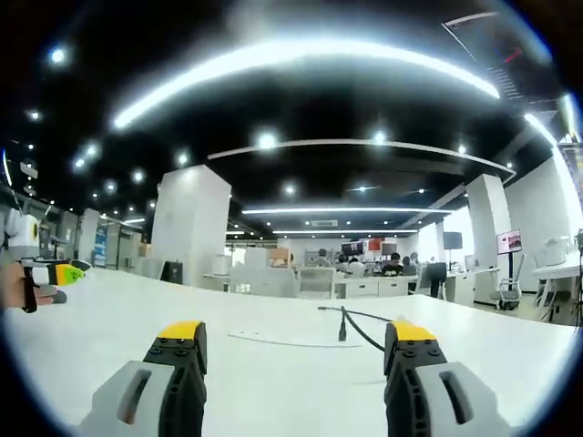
distance from camera to the point at (202, 124), in metres?
=> 2.42
Camera distance of the point at (371, 157), in metres?
=> 3.15
Determine whether the point at (309, 121) or the point at (328, 163) is closer to the camera.
=> point at (309, 121)
From the camera, how far is the point at (364, 235), in metres?
=> 5.61
